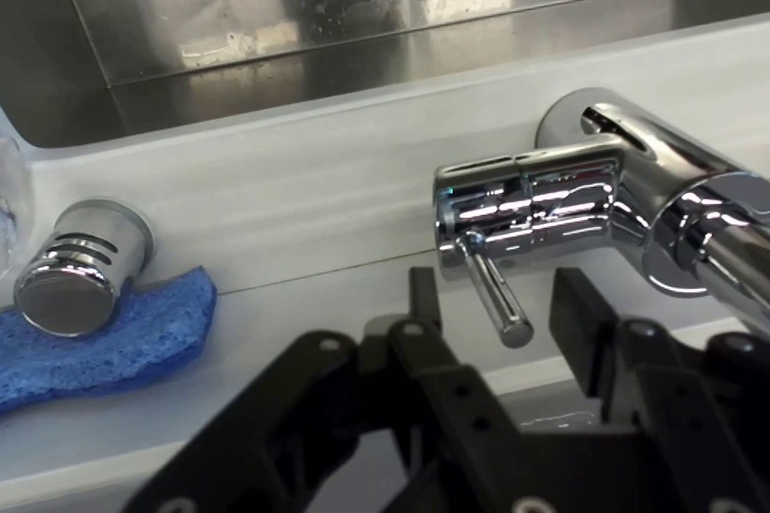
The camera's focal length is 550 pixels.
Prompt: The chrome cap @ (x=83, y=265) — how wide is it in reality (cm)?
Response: about 3.8 centimetres

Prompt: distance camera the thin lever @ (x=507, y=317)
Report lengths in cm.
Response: about 16.8 centimetres

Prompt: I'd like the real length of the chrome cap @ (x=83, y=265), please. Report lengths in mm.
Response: about 67 millimetres

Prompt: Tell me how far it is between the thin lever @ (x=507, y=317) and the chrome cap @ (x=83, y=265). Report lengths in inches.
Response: about 6.9 inches

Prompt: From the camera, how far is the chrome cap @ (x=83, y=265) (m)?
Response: about 0.229 metres

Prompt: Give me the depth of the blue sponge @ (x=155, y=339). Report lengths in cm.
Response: about 23.5 centimetres

